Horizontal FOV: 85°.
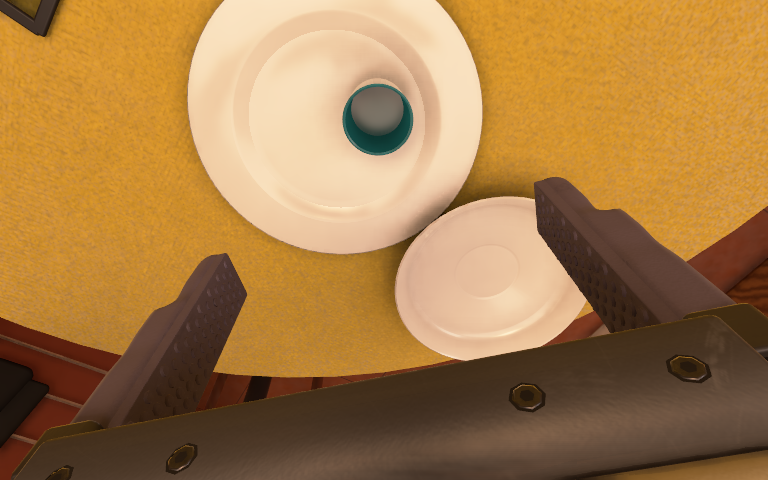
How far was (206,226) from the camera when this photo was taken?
18.28 inches

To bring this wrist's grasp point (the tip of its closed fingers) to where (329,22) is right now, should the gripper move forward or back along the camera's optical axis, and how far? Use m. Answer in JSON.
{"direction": "forward", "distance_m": 0.212}

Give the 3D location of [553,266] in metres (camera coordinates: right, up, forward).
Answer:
(0.195, -0.031, 0.484)

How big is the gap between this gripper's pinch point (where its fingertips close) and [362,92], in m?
0.272

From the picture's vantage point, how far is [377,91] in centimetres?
38.7

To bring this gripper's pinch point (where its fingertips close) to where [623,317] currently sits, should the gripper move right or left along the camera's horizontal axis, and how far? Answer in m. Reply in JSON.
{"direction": "right", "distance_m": 0.055}

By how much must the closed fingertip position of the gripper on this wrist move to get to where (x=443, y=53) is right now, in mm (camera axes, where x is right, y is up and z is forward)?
(54, 167, 222)

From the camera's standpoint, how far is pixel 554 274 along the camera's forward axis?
489 millimetres

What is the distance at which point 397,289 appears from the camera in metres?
0.462

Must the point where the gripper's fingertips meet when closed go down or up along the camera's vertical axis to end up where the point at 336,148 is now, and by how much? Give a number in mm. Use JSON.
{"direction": "up", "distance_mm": 92}

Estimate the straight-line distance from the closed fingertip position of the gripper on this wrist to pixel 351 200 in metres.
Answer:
0.300

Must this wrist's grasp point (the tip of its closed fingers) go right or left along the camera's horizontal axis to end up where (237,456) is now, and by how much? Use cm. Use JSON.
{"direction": "left", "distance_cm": 2.0}

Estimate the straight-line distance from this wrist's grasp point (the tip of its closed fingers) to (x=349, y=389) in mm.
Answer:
90

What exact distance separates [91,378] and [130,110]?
3.708 ft

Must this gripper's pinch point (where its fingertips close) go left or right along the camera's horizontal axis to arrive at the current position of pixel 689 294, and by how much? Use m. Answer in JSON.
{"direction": "right", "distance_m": 0.060}

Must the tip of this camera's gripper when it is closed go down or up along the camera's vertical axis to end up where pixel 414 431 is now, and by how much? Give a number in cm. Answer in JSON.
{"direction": "down", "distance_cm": 2.5}

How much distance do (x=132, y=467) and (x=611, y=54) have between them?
0.459m

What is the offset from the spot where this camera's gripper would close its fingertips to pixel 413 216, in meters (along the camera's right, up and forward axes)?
(0.033, 0.026, 0.299)

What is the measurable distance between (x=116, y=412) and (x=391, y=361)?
0.496m

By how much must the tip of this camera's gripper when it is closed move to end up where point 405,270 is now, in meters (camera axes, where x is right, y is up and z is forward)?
(0.025, -0.033, 0.310)
